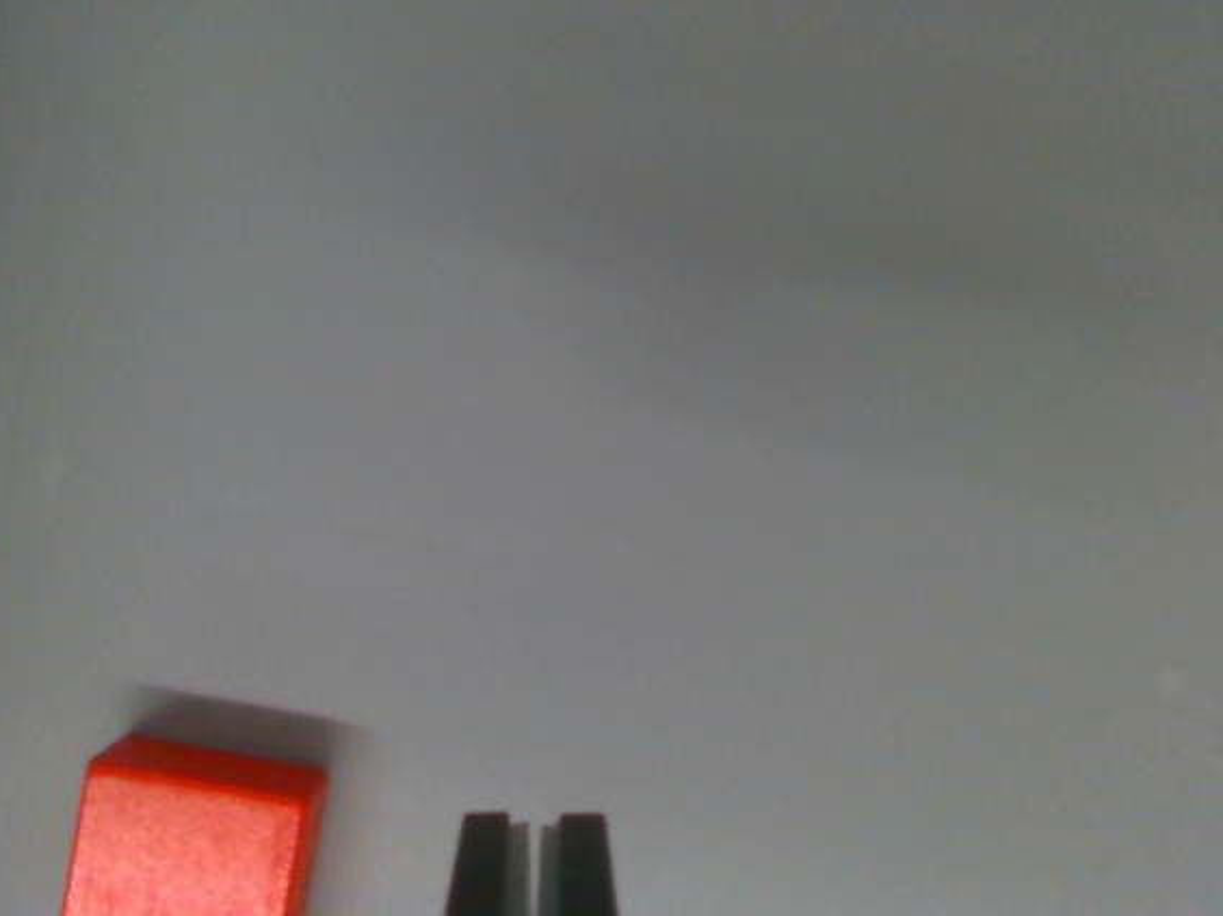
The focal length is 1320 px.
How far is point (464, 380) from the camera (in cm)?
27.8
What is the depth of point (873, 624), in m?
0.276
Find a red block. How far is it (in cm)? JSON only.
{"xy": [191, 830], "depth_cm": 26.3}
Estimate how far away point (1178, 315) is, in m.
0.272
